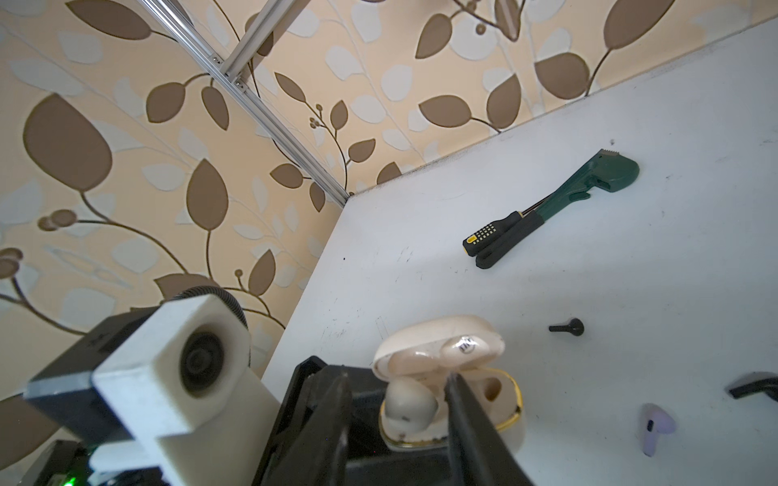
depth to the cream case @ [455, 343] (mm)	107
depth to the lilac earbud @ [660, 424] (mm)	207
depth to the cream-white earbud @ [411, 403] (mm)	99
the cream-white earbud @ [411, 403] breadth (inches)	0.7
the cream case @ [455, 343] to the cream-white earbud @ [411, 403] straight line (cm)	2.6
